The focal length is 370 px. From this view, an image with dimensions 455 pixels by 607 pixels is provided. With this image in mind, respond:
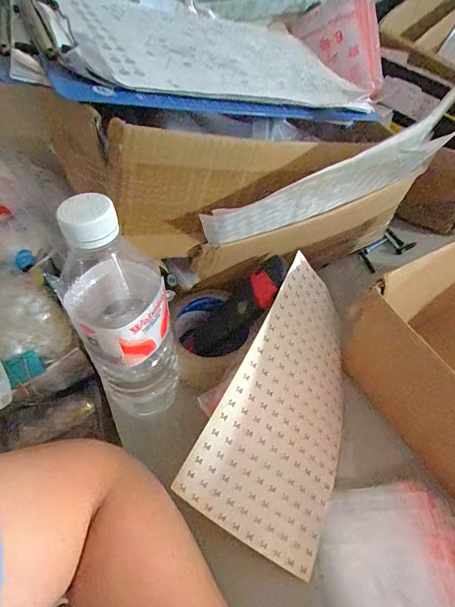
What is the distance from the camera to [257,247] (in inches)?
14.43

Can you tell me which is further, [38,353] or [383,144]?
[38,353]

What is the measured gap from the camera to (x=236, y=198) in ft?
1.042

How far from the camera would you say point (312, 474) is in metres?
0.308

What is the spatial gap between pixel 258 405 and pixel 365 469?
0.406 feet

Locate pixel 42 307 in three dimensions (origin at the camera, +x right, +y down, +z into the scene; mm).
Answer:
(-208, 4, 413)

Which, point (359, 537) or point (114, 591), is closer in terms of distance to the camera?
point (114, 591)

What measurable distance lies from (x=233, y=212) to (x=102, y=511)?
230mm

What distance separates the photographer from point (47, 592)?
219 millimetres

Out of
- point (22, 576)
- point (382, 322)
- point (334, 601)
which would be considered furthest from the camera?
point (382, 322)

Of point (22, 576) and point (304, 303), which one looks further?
point (304, 303)

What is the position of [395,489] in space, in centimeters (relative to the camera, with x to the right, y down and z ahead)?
(13.8, 15.2, 31.4)

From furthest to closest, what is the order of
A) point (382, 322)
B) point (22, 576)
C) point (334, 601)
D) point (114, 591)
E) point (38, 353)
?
point (38, 353) > point (382, 322) > point (334, 601) > point (114, 591) > point (22, 576)

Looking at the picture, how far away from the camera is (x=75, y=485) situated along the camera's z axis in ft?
0.792

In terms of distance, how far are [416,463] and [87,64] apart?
0.416 metres

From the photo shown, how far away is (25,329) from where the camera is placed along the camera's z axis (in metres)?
0.400

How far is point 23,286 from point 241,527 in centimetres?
34.0

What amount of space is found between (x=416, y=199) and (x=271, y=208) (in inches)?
10.85

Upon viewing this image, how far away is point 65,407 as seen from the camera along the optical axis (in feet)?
1.388

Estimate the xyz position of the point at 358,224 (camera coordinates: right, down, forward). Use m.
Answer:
(0.155, -0.095, 0.439)

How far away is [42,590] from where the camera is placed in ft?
0.707

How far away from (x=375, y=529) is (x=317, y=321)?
0.172m

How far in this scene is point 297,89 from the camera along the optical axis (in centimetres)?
35.0
